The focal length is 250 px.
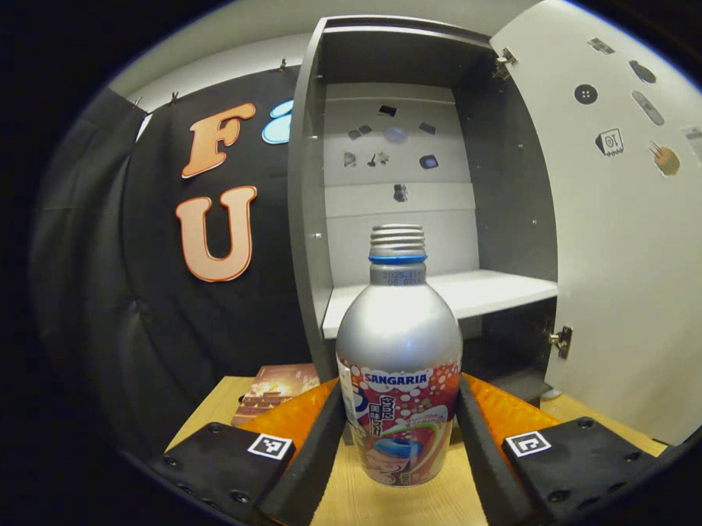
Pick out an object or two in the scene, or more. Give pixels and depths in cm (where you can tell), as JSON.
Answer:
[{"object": "cabinet", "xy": [399, 179], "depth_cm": 58.8}, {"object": "table", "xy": [399, 512]}, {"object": "coaster", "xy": [275, 388], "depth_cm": 51.2}, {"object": "bottle", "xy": [399, 358], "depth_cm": 9.5}]

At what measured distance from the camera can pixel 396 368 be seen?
95 millimetres

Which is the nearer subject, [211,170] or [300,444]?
[300,444]

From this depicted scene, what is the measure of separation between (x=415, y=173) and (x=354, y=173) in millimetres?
155

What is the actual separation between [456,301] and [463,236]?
1.132 ft

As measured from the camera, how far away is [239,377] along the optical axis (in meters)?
0.79

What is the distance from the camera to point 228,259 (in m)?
0.77

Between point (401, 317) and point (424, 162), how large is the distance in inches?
23.79

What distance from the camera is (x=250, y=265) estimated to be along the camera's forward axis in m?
0.77

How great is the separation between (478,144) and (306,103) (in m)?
0.45

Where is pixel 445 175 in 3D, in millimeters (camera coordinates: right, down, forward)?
(236, -262, 588)

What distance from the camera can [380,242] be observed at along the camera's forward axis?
114 mm

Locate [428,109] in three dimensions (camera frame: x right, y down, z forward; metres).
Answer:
(0.195, -0.511, 0.580)

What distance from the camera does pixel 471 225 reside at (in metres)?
0.59

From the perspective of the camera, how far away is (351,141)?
58.5 cm

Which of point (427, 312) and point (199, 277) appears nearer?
point (427, 312)

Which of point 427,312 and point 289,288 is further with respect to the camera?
point 289,288

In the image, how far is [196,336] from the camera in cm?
80.1
